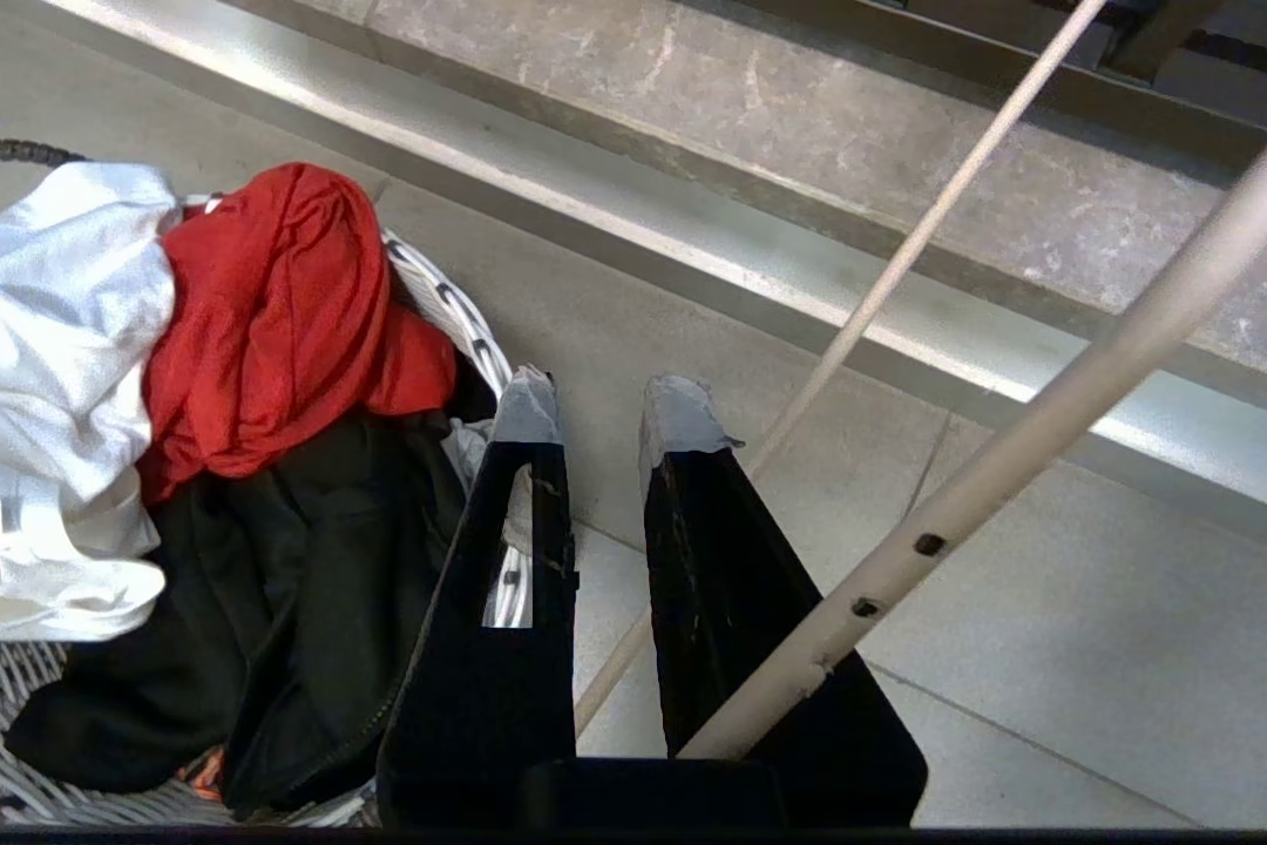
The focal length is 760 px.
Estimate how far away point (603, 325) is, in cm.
73.8
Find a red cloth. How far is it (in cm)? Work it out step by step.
Pixel: (291, 344)
Edges: (219, 203), (305, 440)
Apparent size = sqrt((305 - 219)^2 + (440 - 203)^2) = 252 px
True size: about 12.9 cm
Distance = focal length * true size / apparent size = 760 * 12.9 / 252 = 38.9 cm
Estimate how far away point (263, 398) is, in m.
0.380
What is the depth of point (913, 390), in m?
0.678
